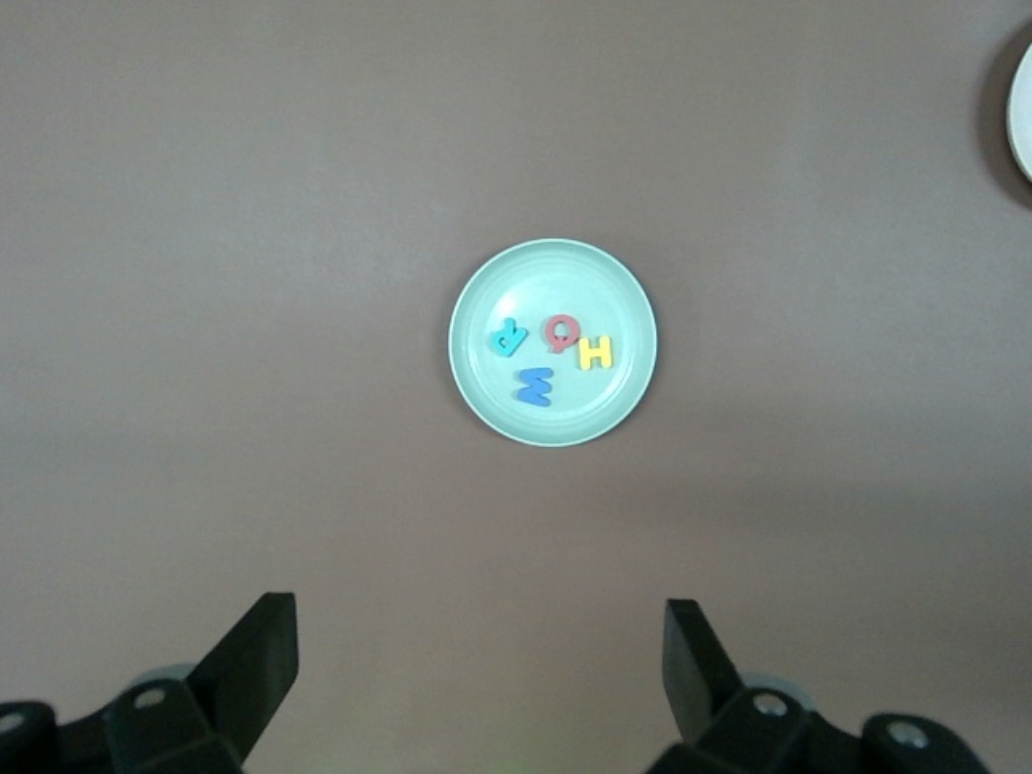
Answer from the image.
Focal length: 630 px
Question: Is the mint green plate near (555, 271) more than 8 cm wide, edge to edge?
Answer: yes

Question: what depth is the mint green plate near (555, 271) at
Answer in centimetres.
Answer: The mint green plate near (555, 271) sits about 60.9 cm away.

